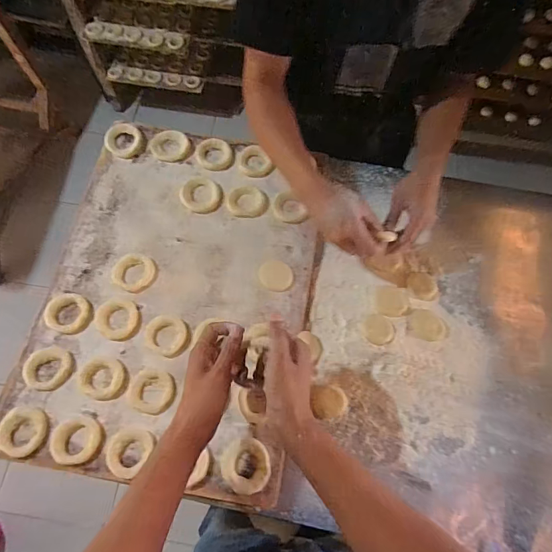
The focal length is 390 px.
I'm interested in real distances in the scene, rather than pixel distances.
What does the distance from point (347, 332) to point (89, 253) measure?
0.46 metres

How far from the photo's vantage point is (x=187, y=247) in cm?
69.0

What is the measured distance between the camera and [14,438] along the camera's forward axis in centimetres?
56.4

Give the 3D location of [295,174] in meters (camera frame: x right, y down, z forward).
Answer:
(0.031, -0.158, 0.613)

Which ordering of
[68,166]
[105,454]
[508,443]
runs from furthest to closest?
[68,166] > [508,443] > [105,454]

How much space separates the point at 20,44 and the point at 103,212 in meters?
1.41

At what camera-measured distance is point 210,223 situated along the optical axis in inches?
27.74

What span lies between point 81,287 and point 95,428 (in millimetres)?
224

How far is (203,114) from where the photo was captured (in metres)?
1.97

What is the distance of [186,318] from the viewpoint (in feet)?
2.10

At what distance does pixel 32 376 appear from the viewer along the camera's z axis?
595 mm

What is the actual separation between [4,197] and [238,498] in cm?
166.5

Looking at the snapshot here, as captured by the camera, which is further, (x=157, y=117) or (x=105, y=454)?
(x=157, y=117)

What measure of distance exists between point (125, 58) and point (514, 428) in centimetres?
190.2

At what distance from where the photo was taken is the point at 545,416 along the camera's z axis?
63.2cm

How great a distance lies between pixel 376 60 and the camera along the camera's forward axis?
0.63 m

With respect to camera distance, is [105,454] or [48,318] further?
[48,318]

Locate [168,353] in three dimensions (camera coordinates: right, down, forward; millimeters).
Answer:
(-167, 122, 612)

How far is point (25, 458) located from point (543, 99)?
1.65 meters

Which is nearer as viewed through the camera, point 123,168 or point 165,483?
point 165,483

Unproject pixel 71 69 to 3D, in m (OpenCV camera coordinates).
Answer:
(-0.922, -0.931, 1.765)

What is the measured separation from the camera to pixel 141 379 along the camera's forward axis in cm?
59.8

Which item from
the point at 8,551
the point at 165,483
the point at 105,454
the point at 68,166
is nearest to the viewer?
the point at 165,483
